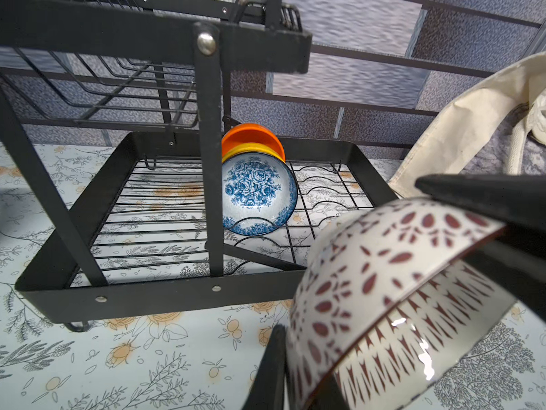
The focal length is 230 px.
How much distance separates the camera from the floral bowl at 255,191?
32.7 cm

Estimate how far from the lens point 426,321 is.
11.9 cm

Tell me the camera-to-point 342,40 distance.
43.2 cm

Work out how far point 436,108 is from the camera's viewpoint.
53.0 cm

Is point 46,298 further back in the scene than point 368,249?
yes

